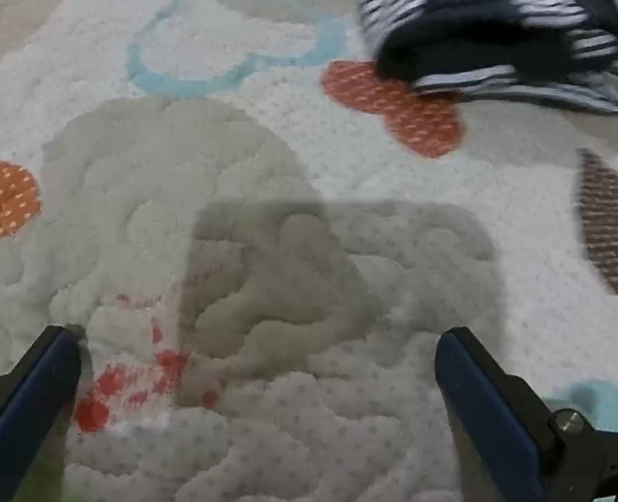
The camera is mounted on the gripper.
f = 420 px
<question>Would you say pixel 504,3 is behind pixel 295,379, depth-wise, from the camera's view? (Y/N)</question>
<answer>Y.</answer>
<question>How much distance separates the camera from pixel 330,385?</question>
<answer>10.5 cm.</answer>
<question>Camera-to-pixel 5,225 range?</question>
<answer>10.8 cm.</answer>
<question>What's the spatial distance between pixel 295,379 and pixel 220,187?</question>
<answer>6.3 cm.</answer>
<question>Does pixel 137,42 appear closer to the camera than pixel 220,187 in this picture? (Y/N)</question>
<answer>N.</answer>
